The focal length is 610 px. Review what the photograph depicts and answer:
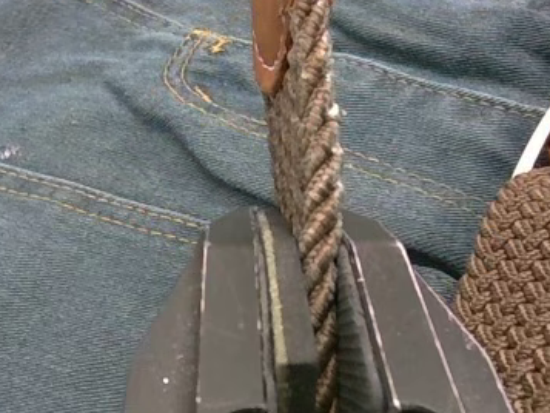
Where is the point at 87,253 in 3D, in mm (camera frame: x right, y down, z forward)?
(-59, 15, 185)

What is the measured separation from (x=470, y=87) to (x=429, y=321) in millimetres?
147

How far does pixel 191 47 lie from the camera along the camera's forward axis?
0.232 metres

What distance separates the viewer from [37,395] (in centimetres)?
15.7

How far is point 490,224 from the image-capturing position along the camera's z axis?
0.129m

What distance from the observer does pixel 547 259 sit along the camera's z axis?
114 millimetres

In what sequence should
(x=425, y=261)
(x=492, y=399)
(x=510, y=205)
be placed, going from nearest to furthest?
(x=492, y=399)
(x=510, y=205)
(x=425, y=261)

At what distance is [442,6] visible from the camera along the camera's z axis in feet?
0.692

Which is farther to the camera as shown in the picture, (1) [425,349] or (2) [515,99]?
(2) [515,99]

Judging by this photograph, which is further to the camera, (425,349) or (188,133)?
(188,133)

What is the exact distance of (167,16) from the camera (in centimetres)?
25.1

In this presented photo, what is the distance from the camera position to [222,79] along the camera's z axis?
0.713 feet

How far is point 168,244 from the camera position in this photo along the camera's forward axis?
18.2 centimetres

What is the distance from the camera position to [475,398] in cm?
5.9

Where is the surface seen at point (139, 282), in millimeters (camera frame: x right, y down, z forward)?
(-40, 22, 175)

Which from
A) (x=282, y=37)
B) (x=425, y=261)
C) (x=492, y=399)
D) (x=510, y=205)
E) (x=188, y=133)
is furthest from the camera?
(x=188, y=133)

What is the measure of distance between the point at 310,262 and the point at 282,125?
22 millimetres

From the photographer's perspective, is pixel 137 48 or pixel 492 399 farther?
pixel 137 48

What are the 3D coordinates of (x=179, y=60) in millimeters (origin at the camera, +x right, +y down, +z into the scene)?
(-36, -54, 227)

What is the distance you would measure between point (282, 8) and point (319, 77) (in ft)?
0.040

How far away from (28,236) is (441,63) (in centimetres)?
14.5

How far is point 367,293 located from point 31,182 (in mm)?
170

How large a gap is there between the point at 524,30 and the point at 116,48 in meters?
0.151
